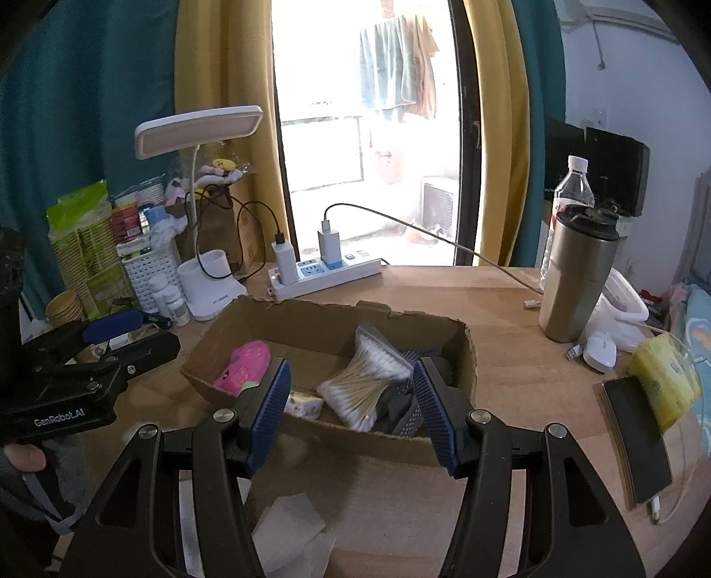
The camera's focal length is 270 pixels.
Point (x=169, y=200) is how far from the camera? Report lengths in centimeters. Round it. 43 cm
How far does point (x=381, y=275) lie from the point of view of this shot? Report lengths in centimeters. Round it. 47 cm
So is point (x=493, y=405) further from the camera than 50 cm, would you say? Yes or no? no
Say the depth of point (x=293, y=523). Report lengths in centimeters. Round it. 15 cm
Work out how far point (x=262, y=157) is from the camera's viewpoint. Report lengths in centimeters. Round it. 50 cm
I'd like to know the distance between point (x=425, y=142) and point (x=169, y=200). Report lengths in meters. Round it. 1.47 m
